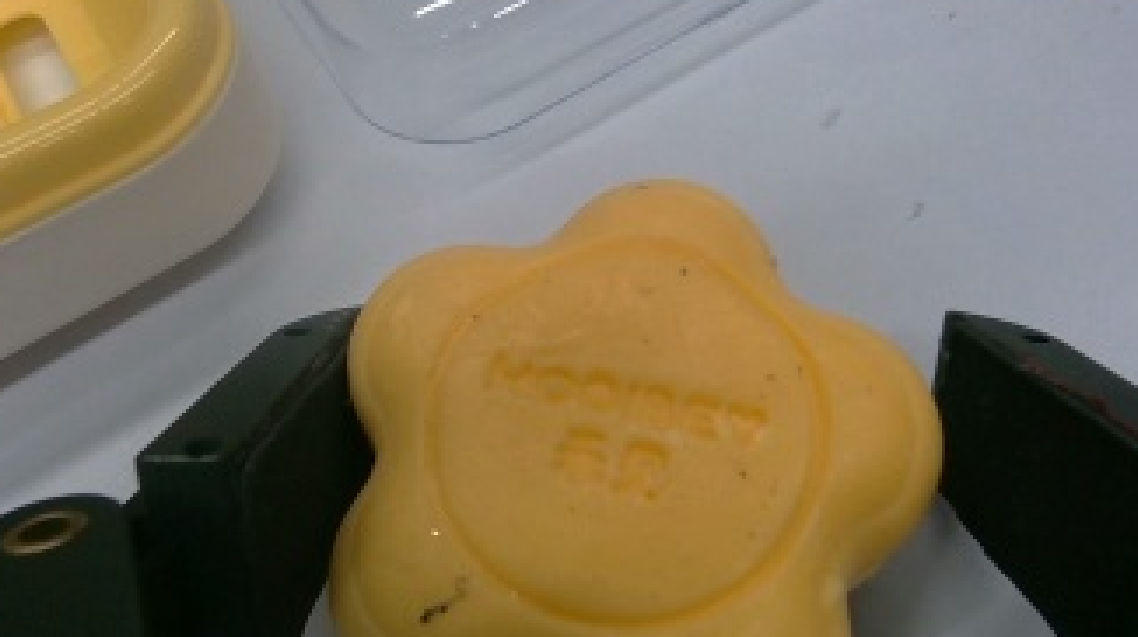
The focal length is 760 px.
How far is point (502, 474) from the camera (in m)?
0.070
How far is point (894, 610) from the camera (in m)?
0.096
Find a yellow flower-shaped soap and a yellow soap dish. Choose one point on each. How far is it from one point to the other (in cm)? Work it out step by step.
Yellow flower-shaped soap: pixel (653, 435), depth ≈ 7.1 cm
Yellow soap dish: pixel (61, 127), depth ≈ 9.0 cm
Offset in the image plane ≈ 7.6 cm
Depth offset = 9.0 - 7.1 = 1.9 cm
Straight-line distance = sqrt(offset in the image plane^2 + depth offset^2) = sqrt(7.6^2 + 1.9^2) = 7.8 cm
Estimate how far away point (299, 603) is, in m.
0.069
